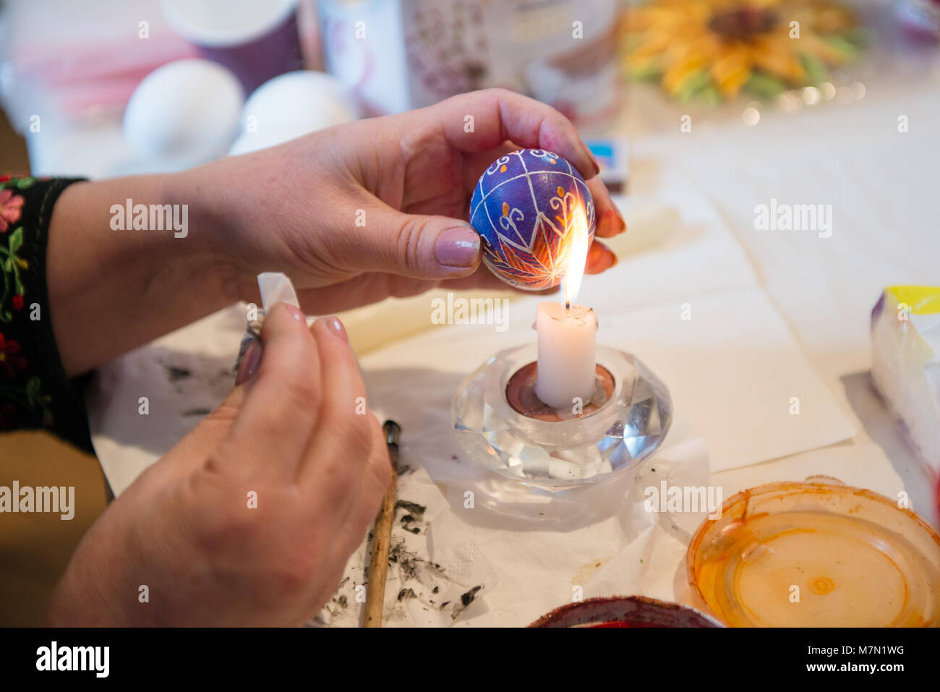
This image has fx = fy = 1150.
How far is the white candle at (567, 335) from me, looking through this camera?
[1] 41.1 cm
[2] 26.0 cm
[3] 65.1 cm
1
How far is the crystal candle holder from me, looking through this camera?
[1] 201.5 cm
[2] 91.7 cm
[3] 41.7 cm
3
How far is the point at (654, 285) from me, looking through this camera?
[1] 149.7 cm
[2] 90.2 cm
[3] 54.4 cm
3
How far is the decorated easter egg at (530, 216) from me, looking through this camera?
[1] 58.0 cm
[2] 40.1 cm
2
